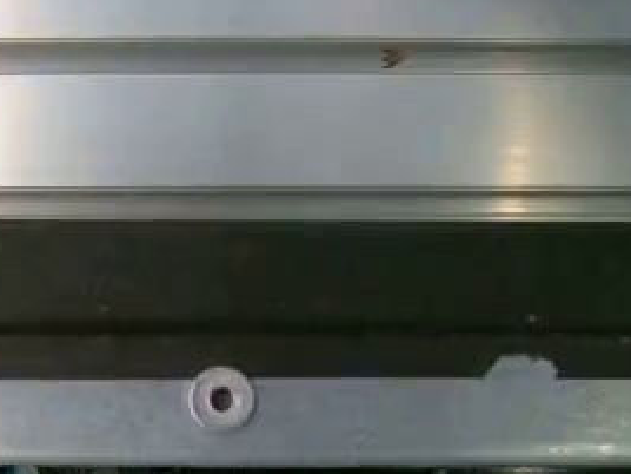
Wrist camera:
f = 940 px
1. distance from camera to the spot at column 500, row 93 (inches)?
10.7 in
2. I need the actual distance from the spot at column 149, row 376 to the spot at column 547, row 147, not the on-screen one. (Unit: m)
0.217 m
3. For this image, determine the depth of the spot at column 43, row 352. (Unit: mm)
68 mm
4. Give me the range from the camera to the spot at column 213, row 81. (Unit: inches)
10.1 in
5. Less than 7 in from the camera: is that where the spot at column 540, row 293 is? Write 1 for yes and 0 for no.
1
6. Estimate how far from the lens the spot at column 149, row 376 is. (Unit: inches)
2.7 in
